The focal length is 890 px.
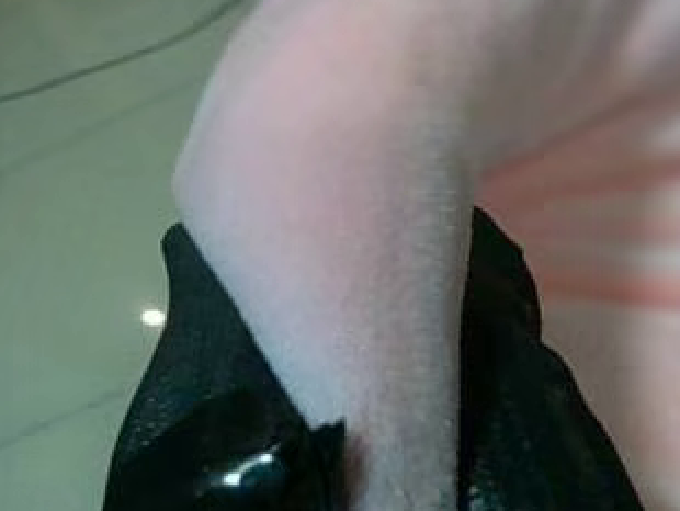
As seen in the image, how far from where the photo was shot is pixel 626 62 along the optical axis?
4.77 inches

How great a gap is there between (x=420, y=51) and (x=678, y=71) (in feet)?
0.23

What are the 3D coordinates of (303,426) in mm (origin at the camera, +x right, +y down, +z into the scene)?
(-2, 10, 56)

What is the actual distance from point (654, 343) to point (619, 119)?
3.0 centimetres

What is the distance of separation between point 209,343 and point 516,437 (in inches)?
0.84

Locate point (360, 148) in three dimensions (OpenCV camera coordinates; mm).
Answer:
(1, -8, 64)

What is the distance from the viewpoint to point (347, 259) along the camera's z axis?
0.202 ft

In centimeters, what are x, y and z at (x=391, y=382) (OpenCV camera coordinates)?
(0.3, 0.8, 6.1)

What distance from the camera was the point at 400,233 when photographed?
0.208ft

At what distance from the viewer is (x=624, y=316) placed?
0.12 m

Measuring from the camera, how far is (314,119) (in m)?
0.07

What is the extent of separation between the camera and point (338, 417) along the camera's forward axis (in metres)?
0.06

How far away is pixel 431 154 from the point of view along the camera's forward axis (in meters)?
0.07

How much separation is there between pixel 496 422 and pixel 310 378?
0.01 meters

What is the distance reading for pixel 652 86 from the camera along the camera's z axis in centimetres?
12.4

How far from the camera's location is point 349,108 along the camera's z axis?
0.214 feet
